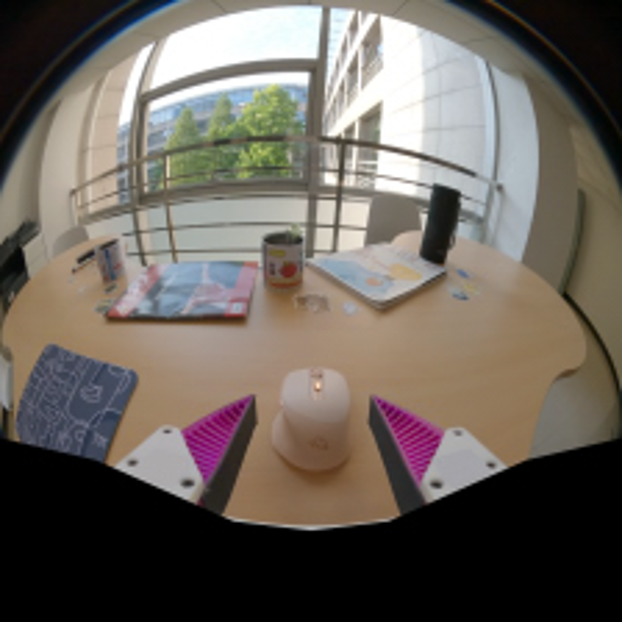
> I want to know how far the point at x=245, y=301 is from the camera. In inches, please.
About 14.7 inches.
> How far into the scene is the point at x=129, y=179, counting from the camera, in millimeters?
About 1363 millimeters.
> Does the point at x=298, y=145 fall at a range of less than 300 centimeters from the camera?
Yes.
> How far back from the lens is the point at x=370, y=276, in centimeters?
About 46.1 centimeters.
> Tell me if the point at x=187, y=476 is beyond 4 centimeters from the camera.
Yes.
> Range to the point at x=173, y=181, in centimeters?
About 146.4 centimeters.
